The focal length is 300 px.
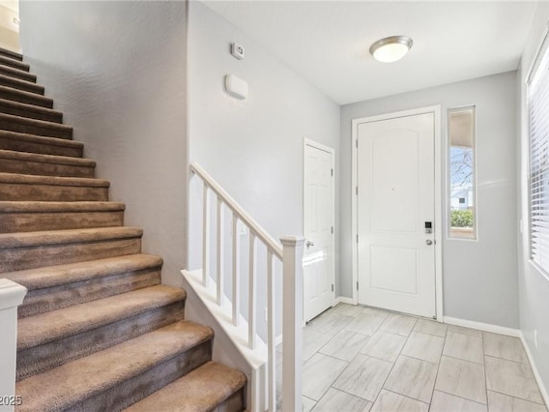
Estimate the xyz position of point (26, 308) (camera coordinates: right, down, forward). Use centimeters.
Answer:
(-126, 52, 152)

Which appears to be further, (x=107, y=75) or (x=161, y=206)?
(x=107, y=75)

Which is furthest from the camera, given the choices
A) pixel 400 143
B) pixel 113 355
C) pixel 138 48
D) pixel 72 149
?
pixel 400 143

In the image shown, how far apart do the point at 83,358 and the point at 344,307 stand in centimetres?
307

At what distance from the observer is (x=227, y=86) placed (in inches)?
90.8

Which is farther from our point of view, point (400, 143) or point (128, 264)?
point (400, 143)

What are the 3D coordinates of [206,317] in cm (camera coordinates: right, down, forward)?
(-43, 70, 188)

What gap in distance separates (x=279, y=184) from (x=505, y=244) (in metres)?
2.40

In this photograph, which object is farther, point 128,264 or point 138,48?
point 138,48

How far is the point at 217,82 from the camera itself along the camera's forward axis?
2257mm

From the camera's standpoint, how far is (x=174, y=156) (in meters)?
2.09

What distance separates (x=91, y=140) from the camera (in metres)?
2.74

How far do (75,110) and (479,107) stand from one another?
4150 mm

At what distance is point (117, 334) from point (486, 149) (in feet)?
12.1

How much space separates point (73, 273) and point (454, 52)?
3.45m

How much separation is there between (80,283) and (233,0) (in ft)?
6.90

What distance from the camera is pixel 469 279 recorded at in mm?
3230

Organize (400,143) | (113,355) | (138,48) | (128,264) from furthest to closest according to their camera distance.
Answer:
(400,143) > (138,48) > (128,264) > (113,355)

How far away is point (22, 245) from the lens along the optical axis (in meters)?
1.72

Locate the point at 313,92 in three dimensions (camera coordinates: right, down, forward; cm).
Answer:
(46, -134, 352)

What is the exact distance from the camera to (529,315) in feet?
8.04

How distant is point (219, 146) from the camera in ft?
7.47

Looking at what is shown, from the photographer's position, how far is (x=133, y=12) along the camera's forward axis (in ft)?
7.70
